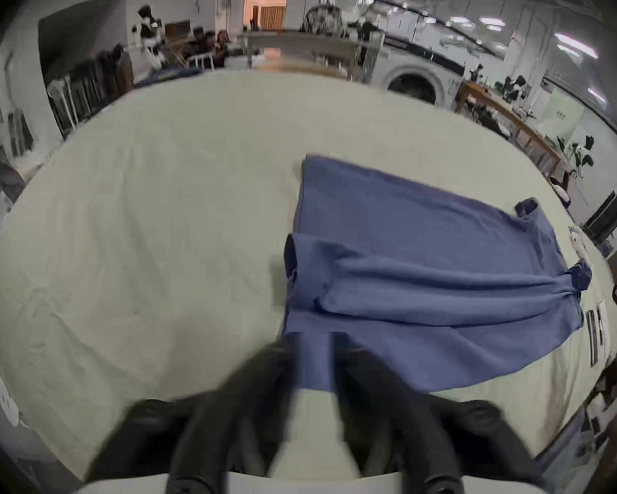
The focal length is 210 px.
> Not the pixel distance, the real one: how far is the point at column 451, row 191 from the point at column 227, row 173 (millimeters)?
346 mm
> From where this photo was taken, how far away is the point at column 227, row 173 (millimeters)?
239 mm
> Give me the direct distance from the point at column 165, row 179 to the point at column 451, row 110. Use millimeters.
1662 mm
